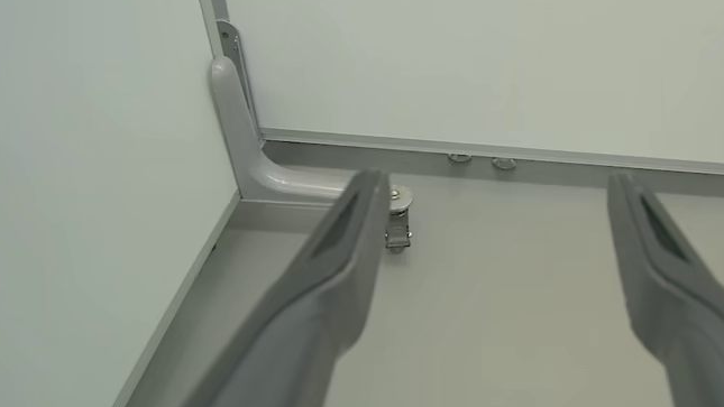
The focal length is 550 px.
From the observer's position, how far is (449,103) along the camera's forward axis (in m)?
0.767

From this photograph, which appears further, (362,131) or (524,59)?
(362,131)

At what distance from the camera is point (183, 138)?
60.4 cm

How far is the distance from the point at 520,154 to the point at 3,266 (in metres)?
0.624

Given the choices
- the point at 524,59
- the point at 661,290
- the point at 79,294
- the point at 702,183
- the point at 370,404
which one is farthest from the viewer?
the point at 702,183

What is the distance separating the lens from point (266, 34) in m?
0.761

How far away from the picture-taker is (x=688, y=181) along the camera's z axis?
0.827 meters

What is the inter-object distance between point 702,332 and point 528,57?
0.680 metres

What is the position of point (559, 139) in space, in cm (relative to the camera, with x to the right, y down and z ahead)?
(28.7, -9.4, 76.3)

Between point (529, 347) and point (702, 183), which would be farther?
point (702, 183)

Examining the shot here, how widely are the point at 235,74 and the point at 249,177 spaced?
0.137 metres

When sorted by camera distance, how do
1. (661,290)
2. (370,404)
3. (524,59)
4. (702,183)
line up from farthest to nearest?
(702,183), (524,59), (370,404), (661,290)

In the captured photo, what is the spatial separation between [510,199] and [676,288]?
2.538 feet

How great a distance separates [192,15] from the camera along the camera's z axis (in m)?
0.603

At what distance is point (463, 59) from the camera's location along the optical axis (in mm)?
719

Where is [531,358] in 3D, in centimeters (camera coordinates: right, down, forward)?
(19.6, 18.2, 61.5)

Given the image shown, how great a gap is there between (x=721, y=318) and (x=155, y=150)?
544 mm

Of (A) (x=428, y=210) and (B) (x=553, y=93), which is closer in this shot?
(B) (x=553, y=93)

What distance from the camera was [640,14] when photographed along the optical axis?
62.3 cm

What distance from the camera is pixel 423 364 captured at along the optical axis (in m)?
0.627

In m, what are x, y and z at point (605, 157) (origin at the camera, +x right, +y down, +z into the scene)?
(0.362, -0.069, 0.765)

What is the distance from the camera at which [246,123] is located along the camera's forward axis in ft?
2.298

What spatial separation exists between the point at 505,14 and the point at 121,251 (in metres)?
0.495
